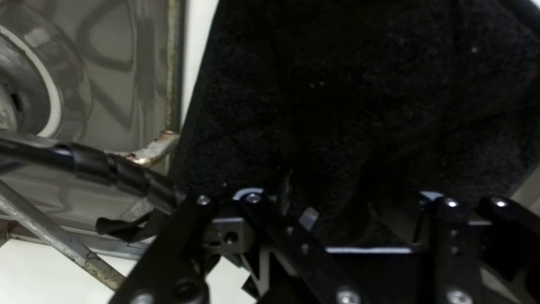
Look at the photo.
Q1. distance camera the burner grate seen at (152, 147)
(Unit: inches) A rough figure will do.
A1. about 6 in

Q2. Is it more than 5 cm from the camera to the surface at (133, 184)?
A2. yes

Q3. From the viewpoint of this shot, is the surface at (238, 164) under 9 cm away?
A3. no

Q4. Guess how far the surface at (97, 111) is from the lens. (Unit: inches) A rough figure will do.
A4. about 7 in

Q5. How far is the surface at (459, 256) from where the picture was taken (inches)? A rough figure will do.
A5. about 3 in

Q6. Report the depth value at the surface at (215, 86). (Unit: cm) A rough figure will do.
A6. about 14 cm

